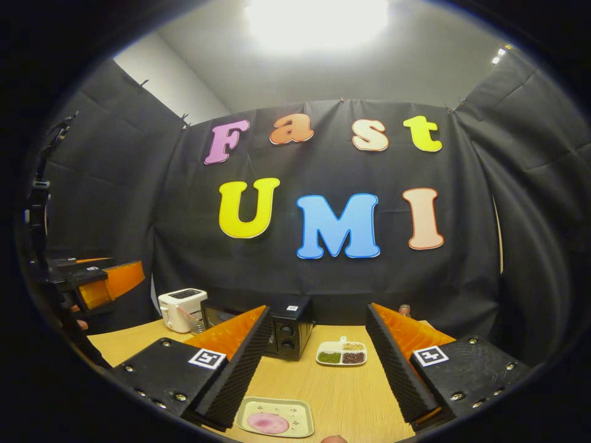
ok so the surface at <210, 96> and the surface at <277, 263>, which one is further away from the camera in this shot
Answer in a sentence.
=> The surface at <210, 96> is the more distant one.
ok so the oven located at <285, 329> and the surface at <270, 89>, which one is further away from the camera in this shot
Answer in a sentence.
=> The surface at <270, 89> is the more distant one.
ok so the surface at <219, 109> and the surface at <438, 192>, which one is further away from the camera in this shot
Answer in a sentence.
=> The surface at <219, 109> is the more distant one.
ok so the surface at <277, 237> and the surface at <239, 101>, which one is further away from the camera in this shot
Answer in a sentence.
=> The surface at <239, 101> is the more distant one.
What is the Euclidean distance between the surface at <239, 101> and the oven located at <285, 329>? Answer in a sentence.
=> It's about 3.15 m.
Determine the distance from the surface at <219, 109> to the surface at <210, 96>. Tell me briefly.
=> Somewhere around 0.30 m.
